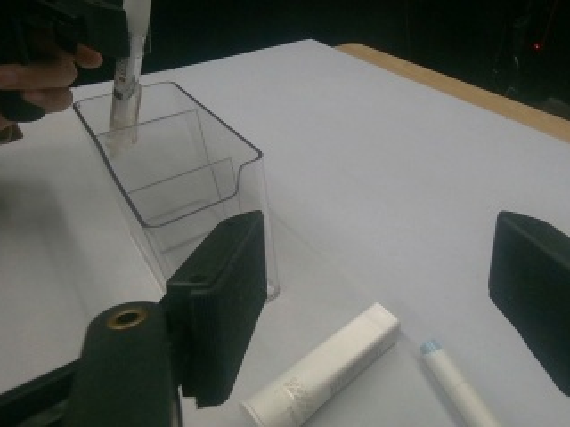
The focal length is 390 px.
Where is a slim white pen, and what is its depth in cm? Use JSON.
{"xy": [440, 369], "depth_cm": 19.8}
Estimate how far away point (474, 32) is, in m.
1.768
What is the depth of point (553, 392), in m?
0.199
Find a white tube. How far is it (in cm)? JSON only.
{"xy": [282, 404], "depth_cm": 17.1}
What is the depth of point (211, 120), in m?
0.221
